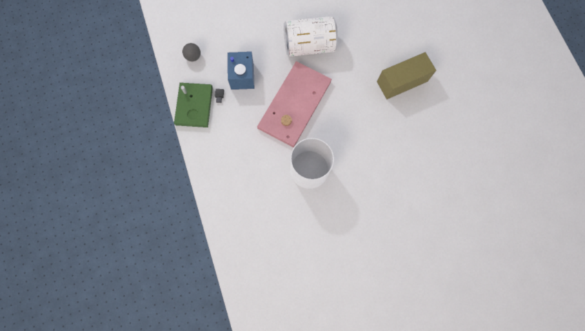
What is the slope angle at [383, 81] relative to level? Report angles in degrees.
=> 90
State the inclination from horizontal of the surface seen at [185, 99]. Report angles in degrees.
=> 1
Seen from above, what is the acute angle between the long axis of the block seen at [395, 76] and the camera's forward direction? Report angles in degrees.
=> 62
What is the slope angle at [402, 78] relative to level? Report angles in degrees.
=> 0
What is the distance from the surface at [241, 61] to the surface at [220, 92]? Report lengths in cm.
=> 8.2
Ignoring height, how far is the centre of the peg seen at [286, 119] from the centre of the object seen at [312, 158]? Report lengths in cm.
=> 11.4
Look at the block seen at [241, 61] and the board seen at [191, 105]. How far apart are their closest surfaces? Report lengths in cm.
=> 3.9
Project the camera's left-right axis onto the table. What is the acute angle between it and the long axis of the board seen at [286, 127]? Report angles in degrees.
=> 61
